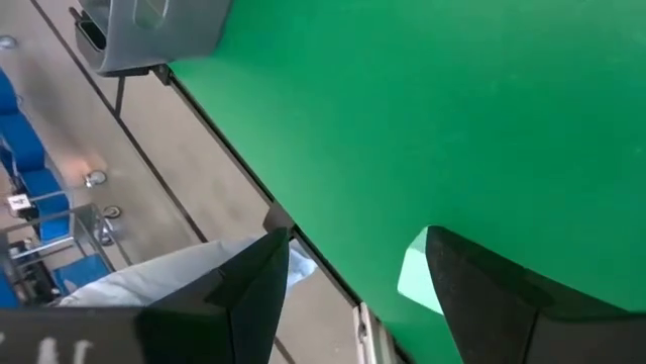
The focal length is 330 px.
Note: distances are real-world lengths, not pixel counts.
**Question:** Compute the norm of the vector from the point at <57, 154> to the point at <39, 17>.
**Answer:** Around 1.2 m, point to point.

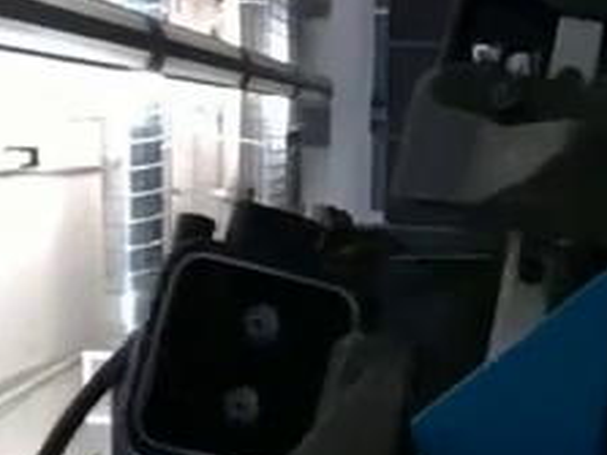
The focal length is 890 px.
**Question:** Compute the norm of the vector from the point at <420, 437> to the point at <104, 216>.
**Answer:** Around 4.0 m, point to point.

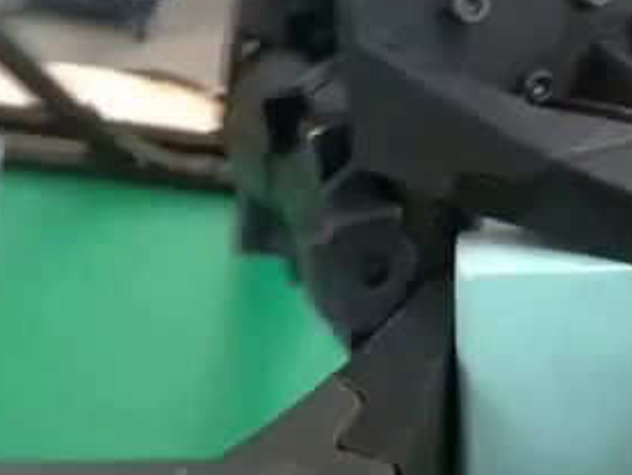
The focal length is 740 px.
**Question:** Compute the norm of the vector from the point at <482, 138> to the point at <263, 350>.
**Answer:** Around 0.5 m, point to point.

